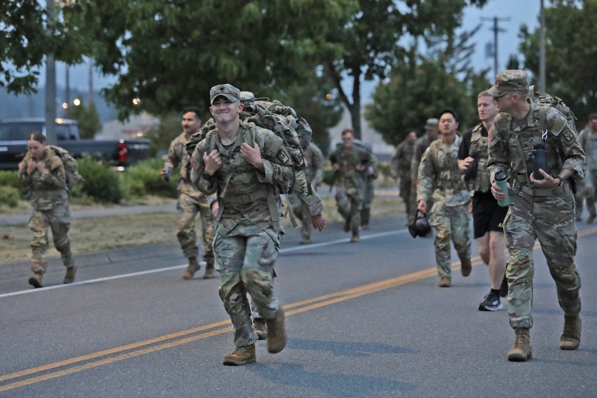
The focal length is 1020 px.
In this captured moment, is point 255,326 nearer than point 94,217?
Yes

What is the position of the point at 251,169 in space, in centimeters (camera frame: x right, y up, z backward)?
(-31, 19, -669)

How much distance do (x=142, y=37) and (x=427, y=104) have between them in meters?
25.2

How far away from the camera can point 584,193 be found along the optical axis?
18031mm

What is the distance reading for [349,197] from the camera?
657 inches

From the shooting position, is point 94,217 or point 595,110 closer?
point 94,217

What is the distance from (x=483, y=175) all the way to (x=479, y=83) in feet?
141

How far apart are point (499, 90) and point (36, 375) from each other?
11.6ft

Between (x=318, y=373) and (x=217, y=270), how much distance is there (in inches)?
38.4

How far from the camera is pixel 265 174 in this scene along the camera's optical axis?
21.6ft

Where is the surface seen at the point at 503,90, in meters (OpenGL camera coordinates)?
(1.35, 0.72, -6.73)

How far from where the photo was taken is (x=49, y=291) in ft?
35.4

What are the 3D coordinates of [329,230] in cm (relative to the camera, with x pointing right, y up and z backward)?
(56, -56, -1825)

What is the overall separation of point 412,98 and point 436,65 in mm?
1833

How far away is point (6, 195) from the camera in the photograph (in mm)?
20359

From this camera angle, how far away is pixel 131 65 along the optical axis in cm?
1775

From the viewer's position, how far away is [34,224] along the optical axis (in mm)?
11133

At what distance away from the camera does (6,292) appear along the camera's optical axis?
10.8 metres

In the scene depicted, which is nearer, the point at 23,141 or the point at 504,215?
the point at 504,215

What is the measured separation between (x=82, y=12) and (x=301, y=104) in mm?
49095

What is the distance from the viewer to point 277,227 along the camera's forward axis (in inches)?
269

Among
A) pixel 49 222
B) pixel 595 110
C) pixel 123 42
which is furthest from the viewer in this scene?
pixel 595 110

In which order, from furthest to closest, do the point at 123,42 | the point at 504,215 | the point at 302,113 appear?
the point at 302,113 → the point at 123,42 → the point at 504,215
